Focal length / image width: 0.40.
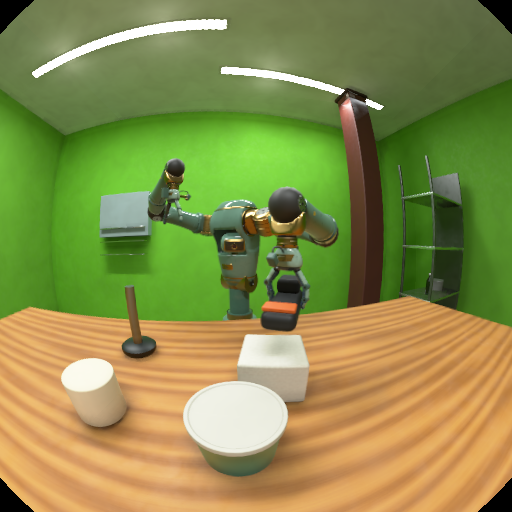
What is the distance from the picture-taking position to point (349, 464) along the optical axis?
0.147m

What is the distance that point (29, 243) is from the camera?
1666 mm

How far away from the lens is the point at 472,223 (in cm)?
151.4

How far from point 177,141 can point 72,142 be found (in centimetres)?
210.6

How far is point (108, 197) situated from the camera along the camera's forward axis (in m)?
2.260

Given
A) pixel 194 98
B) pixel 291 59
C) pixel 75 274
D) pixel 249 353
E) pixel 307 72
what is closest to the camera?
pixel 249 353

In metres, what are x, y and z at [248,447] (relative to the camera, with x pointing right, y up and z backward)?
(-0.007, -0.188, -0.137)

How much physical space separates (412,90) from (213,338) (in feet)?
11.019

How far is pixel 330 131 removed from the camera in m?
2.922

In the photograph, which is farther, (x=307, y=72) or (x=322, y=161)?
(x=322, y=161)

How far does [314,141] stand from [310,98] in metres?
0.786

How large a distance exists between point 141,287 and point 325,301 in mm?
2829

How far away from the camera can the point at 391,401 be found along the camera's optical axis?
24.9 cm

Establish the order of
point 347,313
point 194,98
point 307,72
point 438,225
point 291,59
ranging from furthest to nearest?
1. point 194,98
2. point 438,225
3. point 307,72
4. point 291,59
5. point 347,313

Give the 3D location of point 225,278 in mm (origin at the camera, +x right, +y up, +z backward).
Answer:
(-133, -98, -879)

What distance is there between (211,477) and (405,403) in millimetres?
341

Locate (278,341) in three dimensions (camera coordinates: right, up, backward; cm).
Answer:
(4.4, -16.9, -37.8)

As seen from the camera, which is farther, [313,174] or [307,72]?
[313,174]

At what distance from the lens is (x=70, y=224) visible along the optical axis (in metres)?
2.276

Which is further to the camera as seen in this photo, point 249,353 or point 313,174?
point 313,174

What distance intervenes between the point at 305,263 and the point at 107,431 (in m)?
2.992

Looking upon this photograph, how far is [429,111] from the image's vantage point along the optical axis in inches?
67.18

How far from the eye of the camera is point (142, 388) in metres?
0.304
